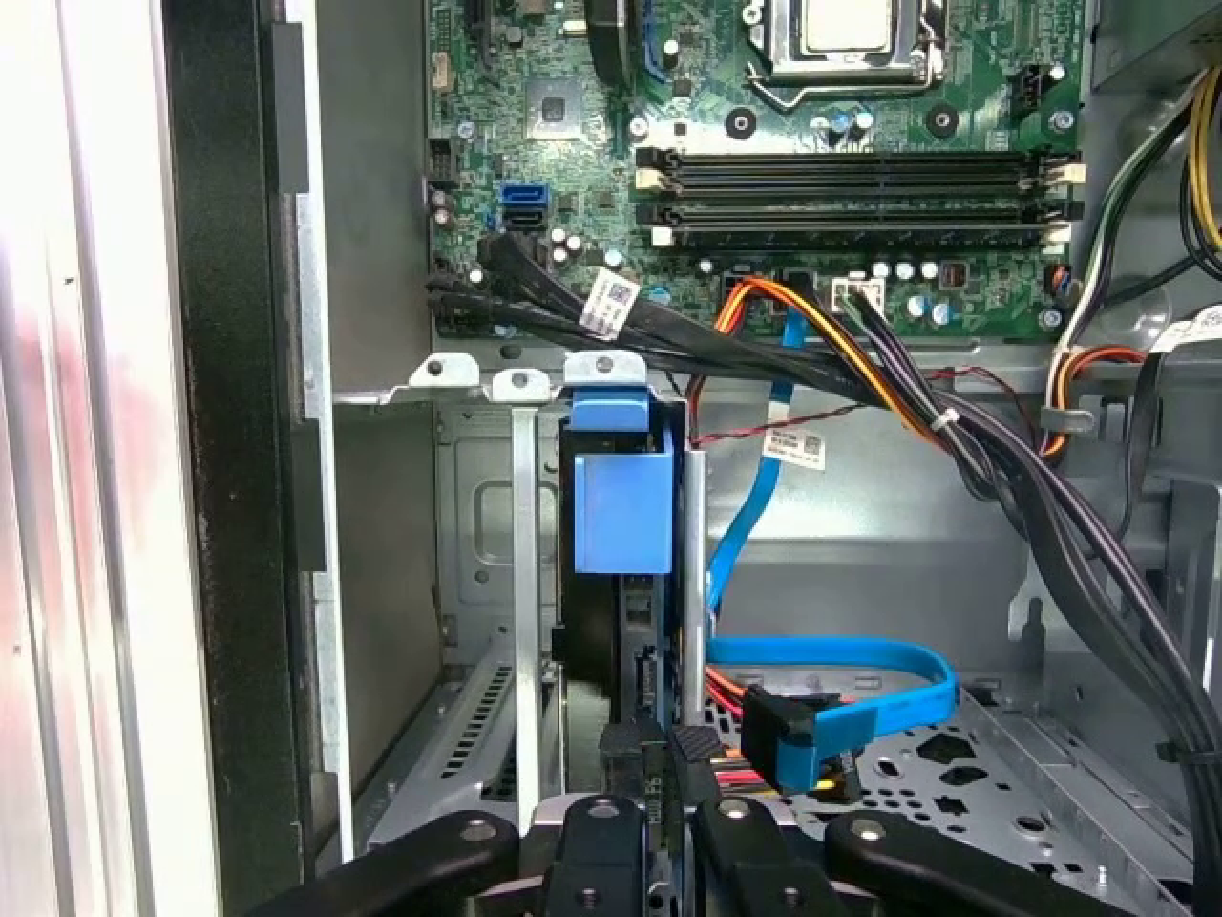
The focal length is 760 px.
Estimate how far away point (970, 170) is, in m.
0.279
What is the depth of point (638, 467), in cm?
16.3
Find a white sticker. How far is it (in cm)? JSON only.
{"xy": [613, 295], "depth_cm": 22.6}
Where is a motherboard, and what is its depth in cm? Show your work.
Pixel: (829, 148)
Endpoints: (430, 170), (1083, 170)
Size in pixels = 1083 - 430 = 653 px
True size ≈ 23.9 cm
Distance from the camera = focal length * true size / size in pixels = 760 * 23.9 / 653 = 27.8 cm
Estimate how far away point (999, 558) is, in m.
0.320
